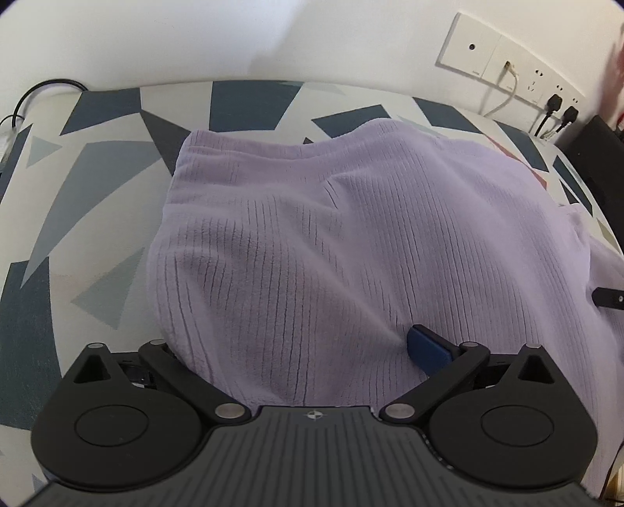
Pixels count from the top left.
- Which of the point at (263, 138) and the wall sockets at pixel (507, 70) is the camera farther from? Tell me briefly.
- The wall sockets at pixel (507, 70).
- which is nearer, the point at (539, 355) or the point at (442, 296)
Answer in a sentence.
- That's the point at (539, 355).
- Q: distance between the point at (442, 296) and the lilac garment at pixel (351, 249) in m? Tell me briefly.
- Around 0.051 metres.
